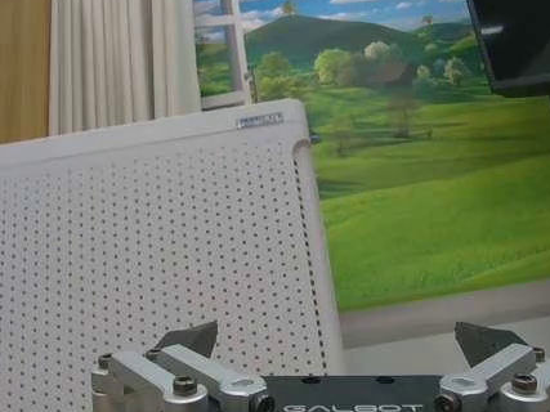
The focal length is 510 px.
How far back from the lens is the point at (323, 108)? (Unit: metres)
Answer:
about 1.363 m
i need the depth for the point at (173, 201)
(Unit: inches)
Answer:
about 30.1 in
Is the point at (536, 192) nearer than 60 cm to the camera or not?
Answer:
no
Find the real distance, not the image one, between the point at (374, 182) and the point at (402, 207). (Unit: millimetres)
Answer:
about 98 mm
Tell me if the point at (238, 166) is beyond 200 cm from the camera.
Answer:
no
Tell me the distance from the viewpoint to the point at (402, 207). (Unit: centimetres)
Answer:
about 125.3 cm
